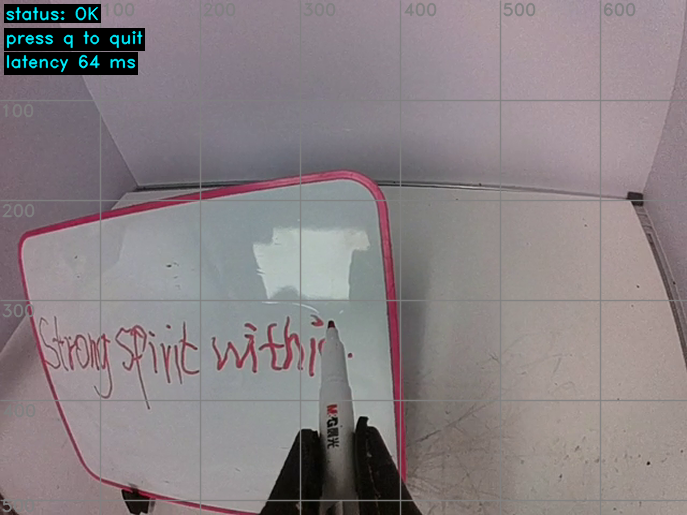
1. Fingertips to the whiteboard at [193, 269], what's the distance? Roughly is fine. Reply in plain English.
The whiteboard at [193, 269] sits 192 millimeters from the gripper's fingertips.
